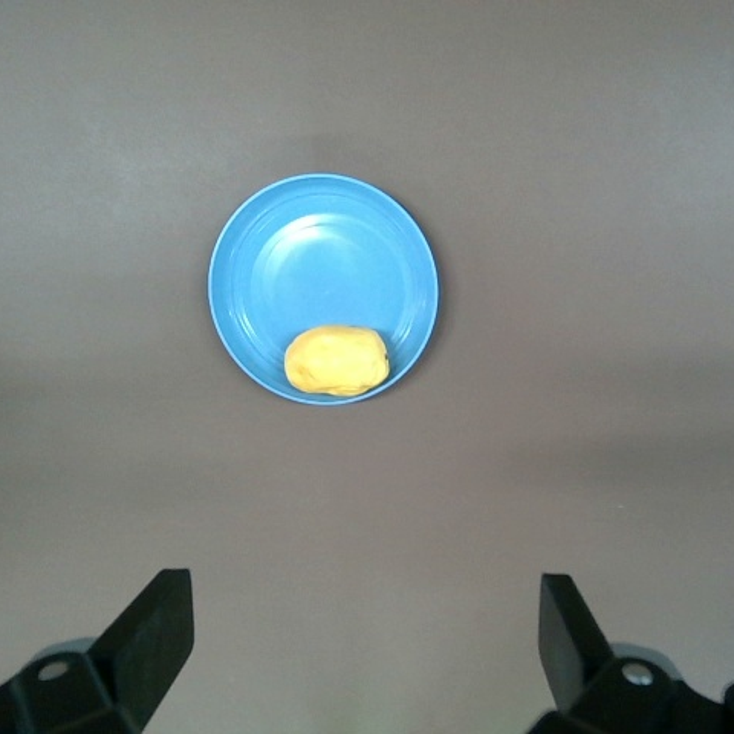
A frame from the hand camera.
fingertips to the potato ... 50mm to the left, 28mm up, 343mm forward
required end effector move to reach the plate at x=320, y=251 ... 66mm to the left, 122mm up, 382mm forward
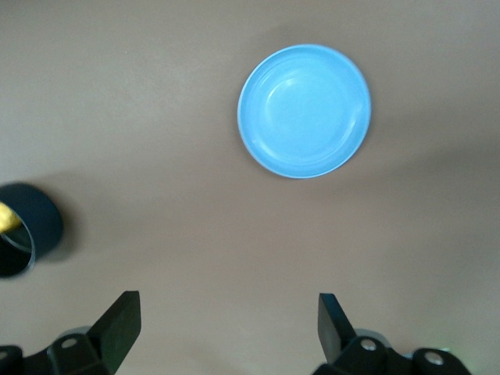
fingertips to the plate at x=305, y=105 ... 98mm to the right, 154mm up, 335mm forward
